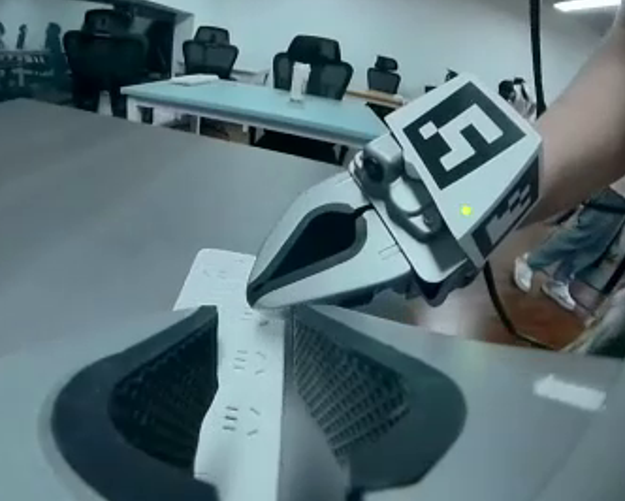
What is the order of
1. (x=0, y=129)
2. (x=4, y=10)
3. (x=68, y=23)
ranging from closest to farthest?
(x=0, y=129)
(x=4, y=10)
(x=68, y=23)

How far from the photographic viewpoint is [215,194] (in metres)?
0.40

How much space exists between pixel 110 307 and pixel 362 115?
4.267 feet

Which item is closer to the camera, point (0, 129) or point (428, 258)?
point (428, 258)

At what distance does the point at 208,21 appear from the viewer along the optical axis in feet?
8.69

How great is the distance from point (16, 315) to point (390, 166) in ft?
0.99

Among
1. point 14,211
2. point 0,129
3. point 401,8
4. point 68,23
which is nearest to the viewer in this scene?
point 14,211

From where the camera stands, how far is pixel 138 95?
0.88 meters

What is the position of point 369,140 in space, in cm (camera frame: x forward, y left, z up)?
(96.2, -21.5, 37.9)

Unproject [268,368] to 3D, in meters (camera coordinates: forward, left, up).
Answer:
(0.191, 0.027, -0.080)

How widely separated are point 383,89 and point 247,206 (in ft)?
11.24

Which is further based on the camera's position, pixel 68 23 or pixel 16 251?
pixel 68 23

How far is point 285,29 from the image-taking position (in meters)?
2.91

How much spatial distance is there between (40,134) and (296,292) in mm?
645

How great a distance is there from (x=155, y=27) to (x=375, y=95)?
253.8 centimetres

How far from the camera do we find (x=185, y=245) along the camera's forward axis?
0.29 metres

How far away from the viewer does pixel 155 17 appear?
200.9 centimetres

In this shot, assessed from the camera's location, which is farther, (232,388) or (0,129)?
(0,129)

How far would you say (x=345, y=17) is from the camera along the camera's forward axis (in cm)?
282.8

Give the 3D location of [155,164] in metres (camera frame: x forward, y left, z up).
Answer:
(0.420, 0.268, 0.139)

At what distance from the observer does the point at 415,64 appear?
3144 millimetres

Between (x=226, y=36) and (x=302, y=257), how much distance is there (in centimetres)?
249.5

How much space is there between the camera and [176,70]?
108.85 inches
